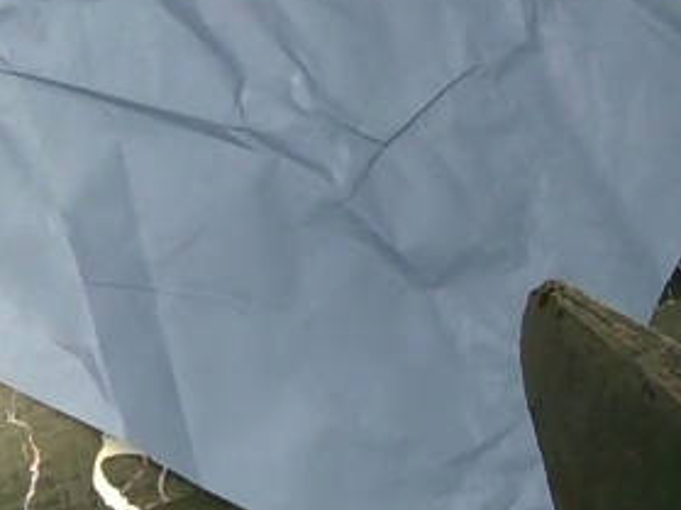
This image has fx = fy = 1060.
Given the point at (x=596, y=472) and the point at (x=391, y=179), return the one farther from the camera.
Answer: the point at (x=391, y=179)
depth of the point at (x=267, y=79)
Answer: 36.8cm
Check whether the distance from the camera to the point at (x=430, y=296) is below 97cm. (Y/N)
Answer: Y
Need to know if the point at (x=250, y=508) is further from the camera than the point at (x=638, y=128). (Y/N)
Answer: N
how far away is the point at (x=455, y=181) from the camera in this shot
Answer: 42.4cm
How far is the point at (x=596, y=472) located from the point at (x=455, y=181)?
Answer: 30.5cm
